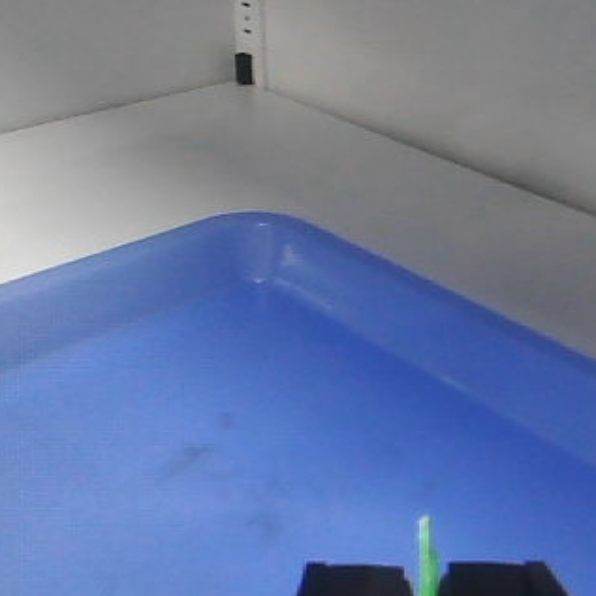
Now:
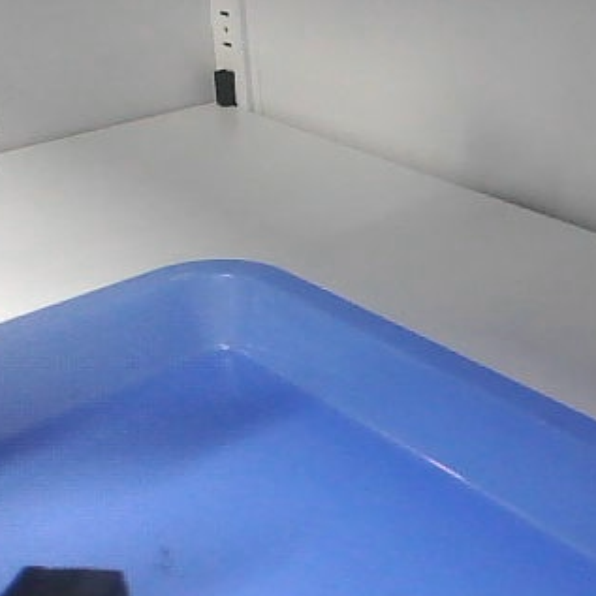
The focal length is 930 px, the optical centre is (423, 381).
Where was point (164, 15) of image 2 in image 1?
[196, 6]
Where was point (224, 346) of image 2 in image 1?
[258, 280]
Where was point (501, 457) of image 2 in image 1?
[470, 360]
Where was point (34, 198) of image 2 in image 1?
[92, 161]
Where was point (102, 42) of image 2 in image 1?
[144, 28]
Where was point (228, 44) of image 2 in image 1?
[248, 31]
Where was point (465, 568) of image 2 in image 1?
[441, 434]
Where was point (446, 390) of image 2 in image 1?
[431, 311]
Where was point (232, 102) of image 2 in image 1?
[249, 81]
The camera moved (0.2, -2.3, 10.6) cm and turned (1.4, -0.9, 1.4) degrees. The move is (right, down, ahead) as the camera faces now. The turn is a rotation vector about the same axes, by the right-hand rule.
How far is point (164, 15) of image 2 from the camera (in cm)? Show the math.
Match in image 1: (196, 6)
Lens distortion: small
Corrected for the turn = (196, 6) rotated by (-1.4, 0.9, -1.4) degrees = (205, 39)
Disparity in x = 205 - 164 = 41 px
Pixels from centre = 205 - 423 = -218 px
Depth = (focal length × move right - pixels from centre × move ahead) / disparity = (930 × 0.2 - (-218) × 10.6) / 41 = (186 - (-2310.8)) / 41 = 2496.8 / 41 = 60.9 cm
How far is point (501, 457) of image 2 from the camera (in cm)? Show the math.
Match in image 1: (470, 360)
Lens distortion: small
Corrected for the turn = (470, 360) rotated by (-1.4, 0.9, -1.4) degrees = (484, 381)
Disparity in y = 381 - 457 = -76 px
Pixels from centre = 381 - 381 = 0 px
Depth = (focal length × move down - pixels from centre × move ahead) / disparity = (930 × (-2.3) - 0 × 10.6) / (-76) = (-2139 - 0) / (-76) = -2139 / (-76) = 28.1 cm
